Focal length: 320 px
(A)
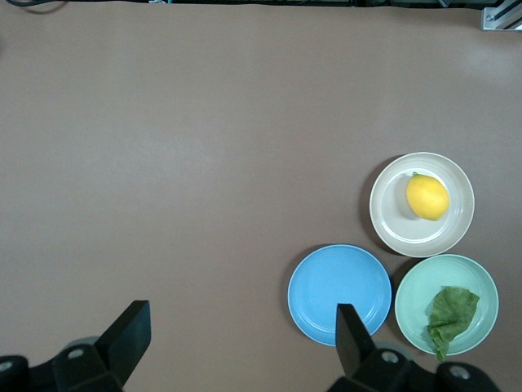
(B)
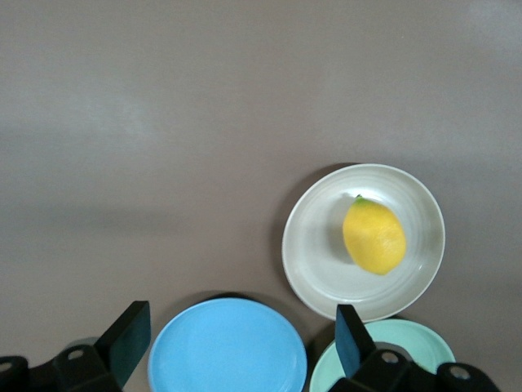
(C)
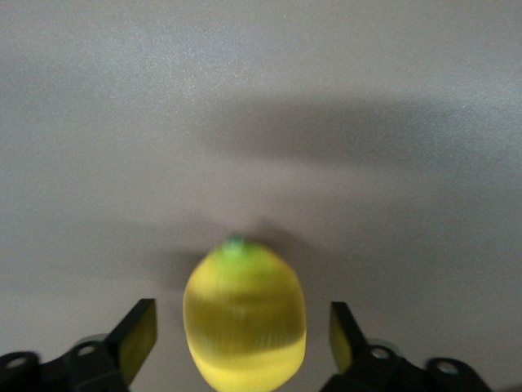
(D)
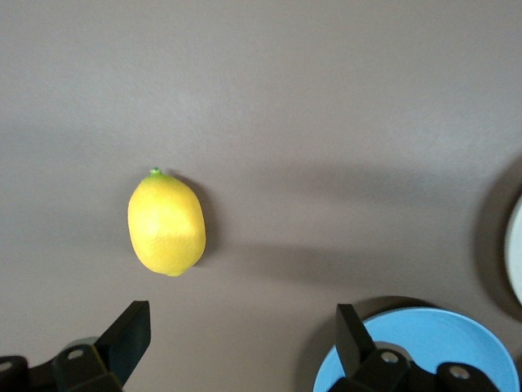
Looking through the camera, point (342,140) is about 28.9 cm away.
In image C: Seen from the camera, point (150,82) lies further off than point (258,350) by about 2.9 cm.
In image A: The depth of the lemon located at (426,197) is 54.9 cm.
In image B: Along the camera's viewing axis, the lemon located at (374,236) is 33.5 cm out.
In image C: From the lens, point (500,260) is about 18.4 cm away.
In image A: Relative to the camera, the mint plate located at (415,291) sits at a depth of 60.2 cm.
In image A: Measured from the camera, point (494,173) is 60.8 cm away.
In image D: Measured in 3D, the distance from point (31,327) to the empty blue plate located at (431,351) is 41.0 cm.
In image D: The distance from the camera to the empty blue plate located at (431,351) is 31.1 cm.
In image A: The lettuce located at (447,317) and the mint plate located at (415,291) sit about 7.5 cm from each other.
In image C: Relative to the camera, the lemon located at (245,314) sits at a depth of 13.2 cm.
